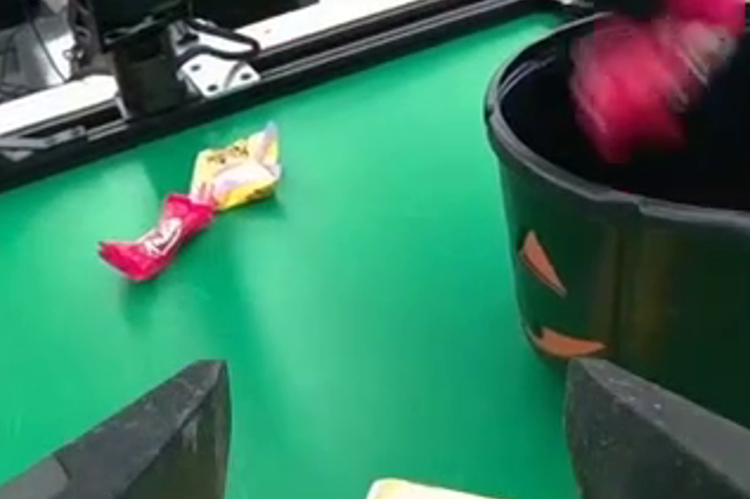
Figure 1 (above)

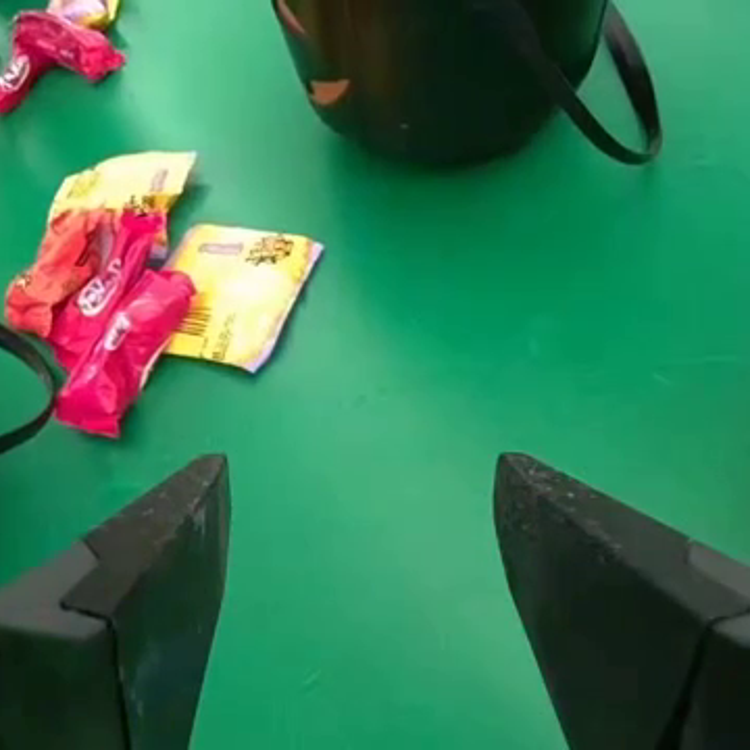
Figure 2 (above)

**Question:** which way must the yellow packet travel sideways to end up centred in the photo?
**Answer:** right

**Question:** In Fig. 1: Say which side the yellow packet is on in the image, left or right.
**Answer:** left

